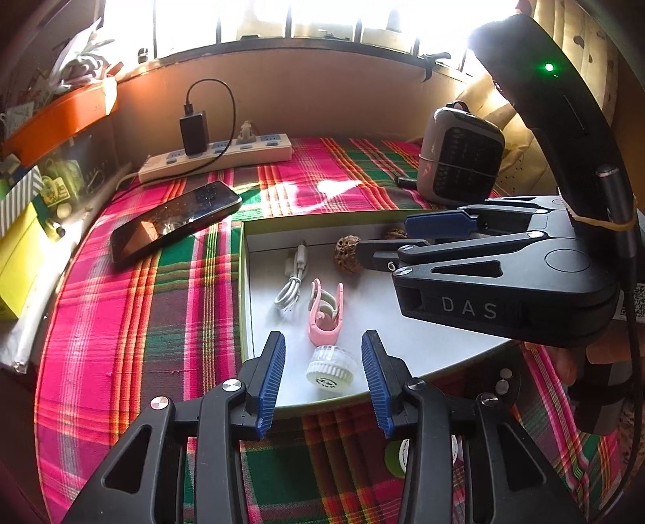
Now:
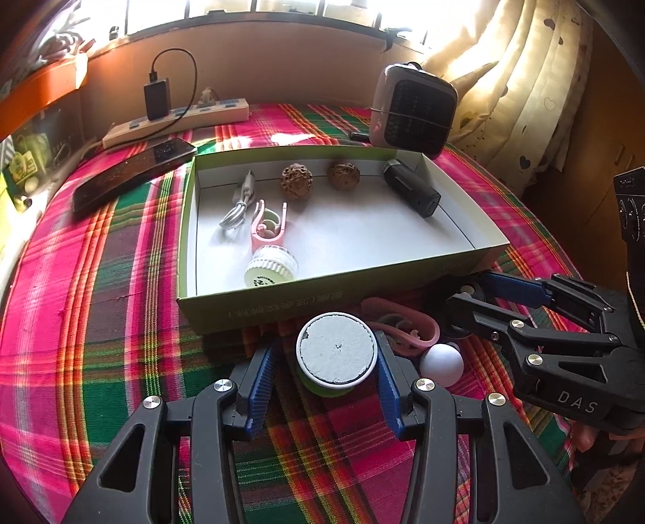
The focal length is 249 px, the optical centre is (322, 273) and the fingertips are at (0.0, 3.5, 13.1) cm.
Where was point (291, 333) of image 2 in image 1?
[347, 420]
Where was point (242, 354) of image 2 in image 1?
[302, 438]
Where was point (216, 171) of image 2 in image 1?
[266, 236]
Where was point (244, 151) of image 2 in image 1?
[294, 217]
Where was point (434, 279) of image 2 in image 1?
[477, 362]
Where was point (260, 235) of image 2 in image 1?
[319, 325]
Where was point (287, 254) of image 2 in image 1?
[348, 354]
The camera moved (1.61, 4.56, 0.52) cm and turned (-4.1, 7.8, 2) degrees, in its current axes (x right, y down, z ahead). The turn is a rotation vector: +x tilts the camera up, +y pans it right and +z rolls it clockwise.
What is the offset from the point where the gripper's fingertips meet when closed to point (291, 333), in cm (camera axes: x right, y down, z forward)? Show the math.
Same point in image 1: (347, 420)
Lens distortion: too large to triangulate
Estimated depth ≈ 13.3 cm
Right of the camera = (x - centre x) · depth / focal length = (291 - 322) · 13.3 / 249 = -1.7 cm
Down from the camera = (y - centre y) · depth / focal length = (333 - 273) · 13.3 / 249 = 3.2 cm
Offset = (right, down, depth) - fingertips = (-1.7, 3.2, 13.3) - (0.0, 3.5, 13.1) = (-1.7, -0.3, 0.2) cm
Would the fingertips close on that exact spot? yes
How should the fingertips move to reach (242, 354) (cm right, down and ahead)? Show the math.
Same point in image 1: (302, 438)
Lens distortion: too large to triangulate
Estimated depth ≈ 12.1 cm
Right of the camera ≈ -4.2 cm
Down from the camera ≈ 4.2 cm
Offset = (right, down, depth) - fingertips = (-4.2, 4.2, 12.1) - (0.0, 3.5, 13.1) = (-4.2, 0.7, -1.0) cm
Would the fingertips close on that exact spot? maybe
